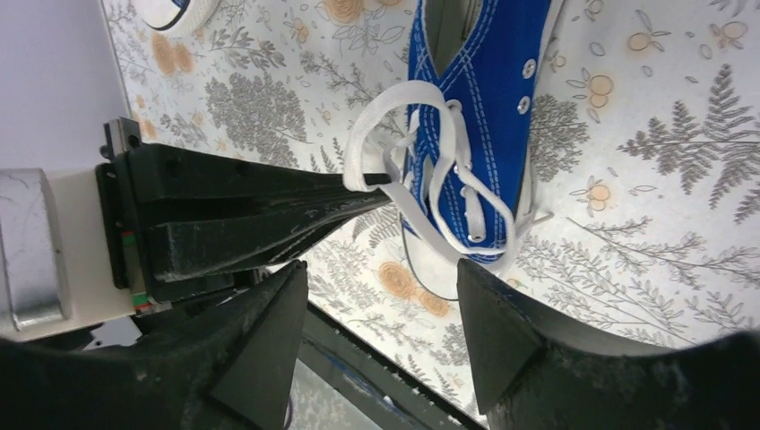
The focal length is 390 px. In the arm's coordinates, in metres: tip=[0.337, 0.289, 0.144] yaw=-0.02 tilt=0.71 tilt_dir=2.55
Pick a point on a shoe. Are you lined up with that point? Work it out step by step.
Shoe: pixel (460, 193)
Where the gripper would land, going straight down: (475, 189)
Error right in the picture ≈ -0.008 m
Error up in the picture ≈ -0.003 m
Picture right, in the arm's axes = (cos(yaw), sin(yaw)) = (cos(-0.02), sin(-0.02)) = (1.000, -0.020)
Picture up, in the arm's axes = (-sin(yaw), cos(yaw)) = (0.020, 1.000)
Move = error right · picture right + error up · picture up = -0.008 · (1.000, -0.020) + (-0.003) · (0.020, 1.000) = (-0.008, -0.003) m
Goal = tip + move = (0.337, 0.289) + (-0.008, -0.003) = (0.329, 0.286) m
Distance to move = √((-0.008)² + (-0.003)²) = 0.009 m
Lined up (within 0.02 m)? 0.009 < 0.02, so yes
